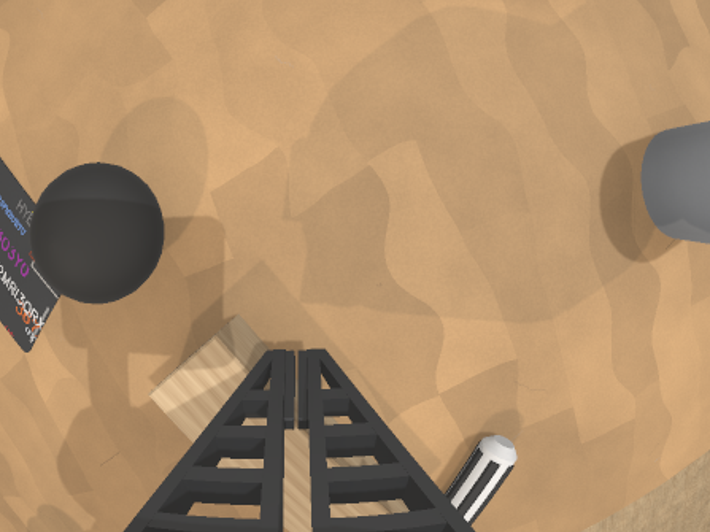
Tell me the distance from the viewpoint to the ball at pixel (97, 232).
(A) 6 in (B) 3 in
B
How far are the screwdriver at pixel (474, 486) and point (104, 366) from each other?
(A) 3 in (B) 5 in
B
Who's farther from the camera here, point (65, 192) or point (35, 107)?
(A) point (35, 107) (B) point (65, 192)
A
